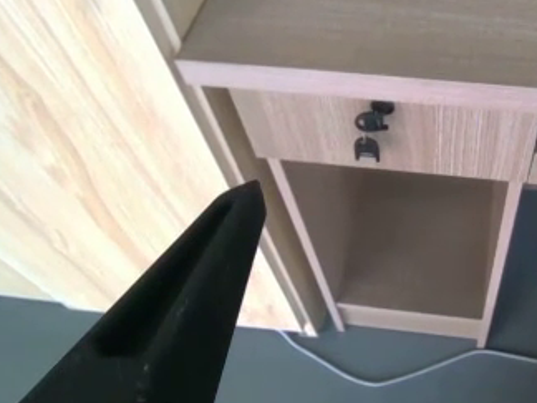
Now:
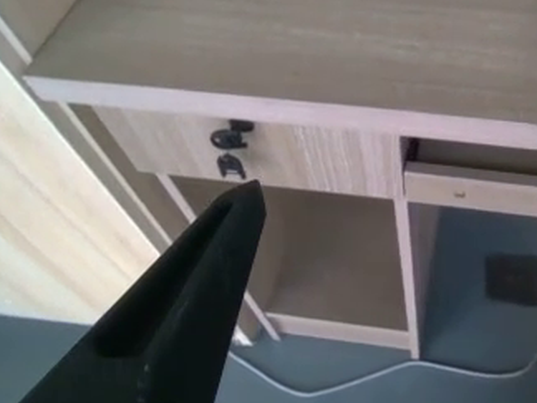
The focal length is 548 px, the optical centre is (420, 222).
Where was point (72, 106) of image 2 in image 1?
[205, 90]
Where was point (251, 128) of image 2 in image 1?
[391, 110]
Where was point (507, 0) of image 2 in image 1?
out of view
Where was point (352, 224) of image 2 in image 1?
[416, 215]
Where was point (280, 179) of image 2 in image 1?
[405, 163]
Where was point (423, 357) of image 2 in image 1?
[488, 346]
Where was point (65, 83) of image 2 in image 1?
[215, 66]
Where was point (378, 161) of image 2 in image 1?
[512, 143]
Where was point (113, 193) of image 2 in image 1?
[228, 179]
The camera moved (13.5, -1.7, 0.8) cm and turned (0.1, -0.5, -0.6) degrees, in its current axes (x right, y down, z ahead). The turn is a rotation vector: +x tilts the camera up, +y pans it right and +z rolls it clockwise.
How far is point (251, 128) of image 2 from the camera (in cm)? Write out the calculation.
In image 1: (391, 110)
Lens distortion: small
With the camera's turn undone = (391, 110) rotated by (-0.1, 0.5, 0.6) degrees = (397, 111)
Shift in x = 397 - 251 = 146 px
Pixels from centre = 397 - 420 = -23 px
Depth = (focal length * move right - pixels from centre * move ahead) / shift = (548 * 13.5 - (-23) * 0.8) / 146 = (7398 - (-18.4)) / 146 = 7416.4 / 146 = 50.8 cm
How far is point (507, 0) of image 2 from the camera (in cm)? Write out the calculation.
In image 1: out of view, so can't triangulate
Estimated depth: about 51.5 cm
